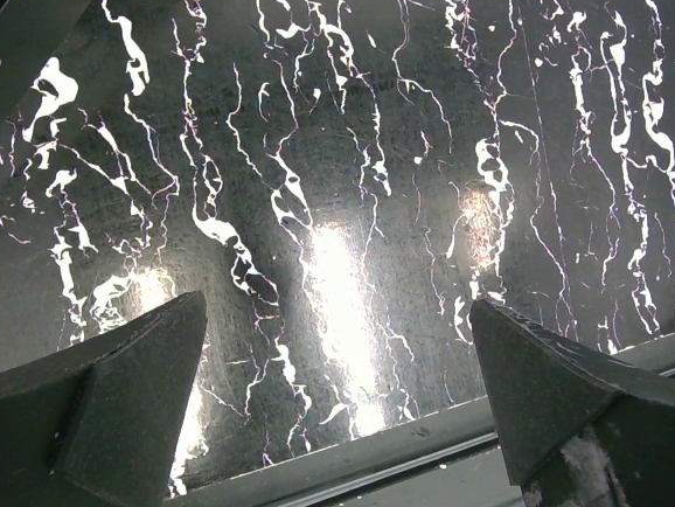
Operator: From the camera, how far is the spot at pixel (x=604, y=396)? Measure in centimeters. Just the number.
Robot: 7.6
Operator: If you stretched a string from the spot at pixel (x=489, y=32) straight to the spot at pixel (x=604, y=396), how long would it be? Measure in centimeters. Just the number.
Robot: 35.6
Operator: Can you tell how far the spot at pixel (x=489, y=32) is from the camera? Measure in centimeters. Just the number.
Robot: 35.9
